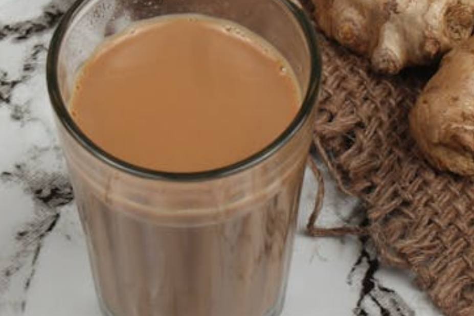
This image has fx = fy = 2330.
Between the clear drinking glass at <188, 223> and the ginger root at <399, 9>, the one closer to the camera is the clear drinking glass.
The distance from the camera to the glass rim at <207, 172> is 64.4cm.
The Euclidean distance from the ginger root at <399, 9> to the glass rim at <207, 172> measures 15.4cm.
